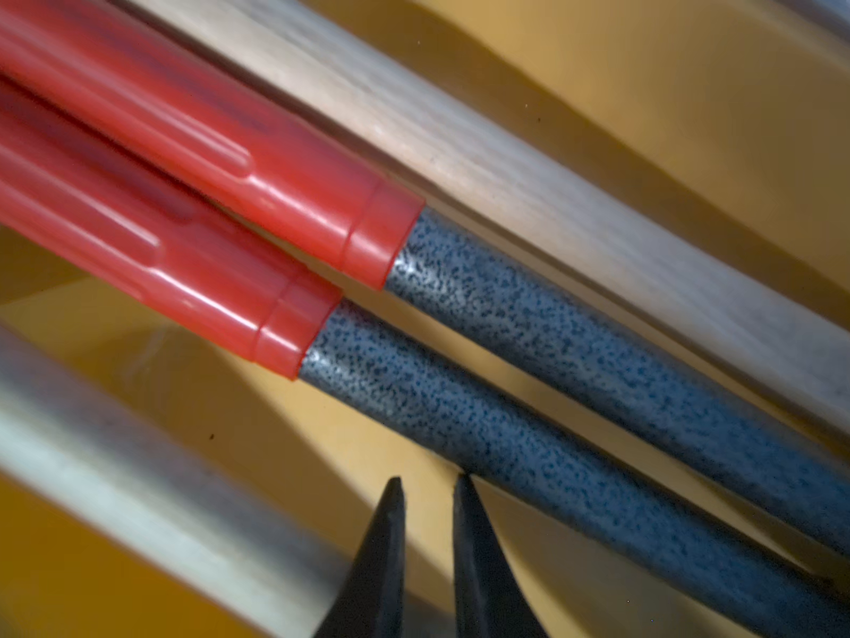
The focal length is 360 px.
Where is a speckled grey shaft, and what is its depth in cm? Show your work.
Pixel: (465, 284)
Endpoints: (654, 445), (697, 372)
Apparent size = sqrt((697 - 654)^2 + (445 - 372)^2) = 85 px
Physical size ≈ 2.1 cm
Depth = focal length * physical size / apparent size = 360 * 2.1 / 85 = 8.9 cm
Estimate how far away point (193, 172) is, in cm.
8.1
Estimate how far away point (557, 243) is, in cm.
9.0
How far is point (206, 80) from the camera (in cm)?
8.0
